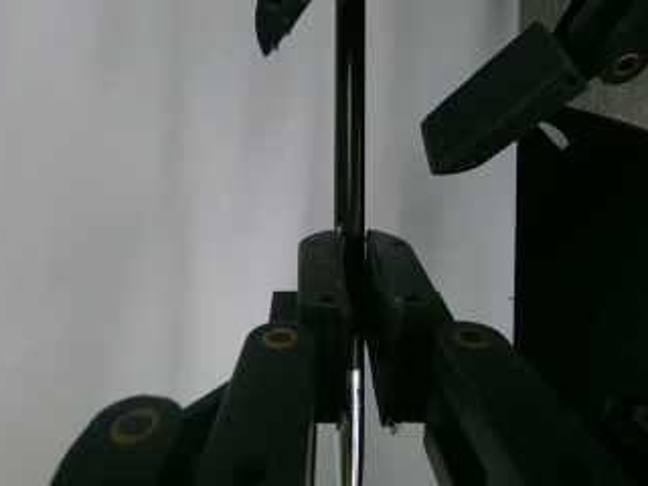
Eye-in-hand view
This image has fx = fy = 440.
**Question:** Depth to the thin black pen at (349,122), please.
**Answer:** 93 millimeters

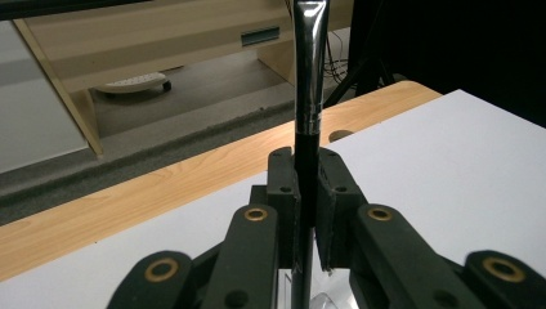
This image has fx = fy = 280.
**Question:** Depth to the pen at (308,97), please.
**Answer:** 80 millimeters

